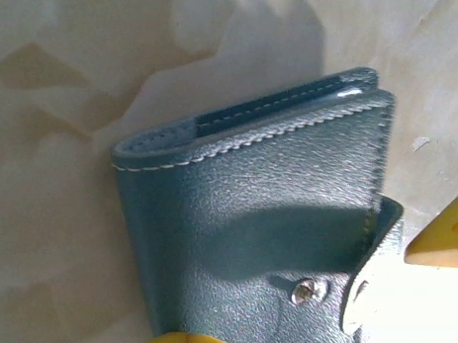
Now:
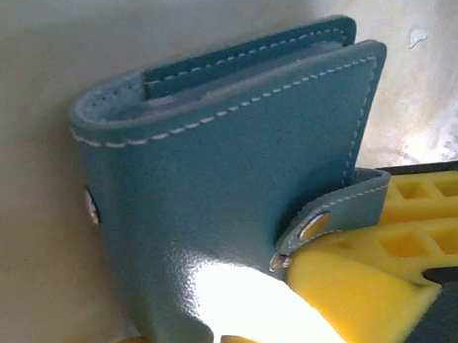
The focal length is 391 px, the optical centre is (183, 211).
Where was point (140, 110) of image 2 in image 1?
moved
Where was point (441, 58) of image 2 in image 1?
out of view
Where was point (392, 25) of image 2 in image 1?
out of view
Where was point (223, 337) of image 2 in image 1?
moved
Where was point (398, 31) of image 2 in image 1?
out of view
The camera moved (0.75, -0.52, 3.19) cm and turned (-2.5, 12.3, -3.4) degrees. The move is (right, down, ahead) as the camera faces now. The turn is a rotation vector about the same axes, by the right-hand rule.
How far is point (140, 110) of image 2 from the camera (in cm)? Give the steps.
In image 1: it moved, so can't triangulate
Estimated depth ≈ 6.6 cm
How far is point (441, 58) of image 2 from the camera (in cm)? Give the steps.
In image 1: out of view, so can't triangulate
Estimated depth ≈ 16.7 cm
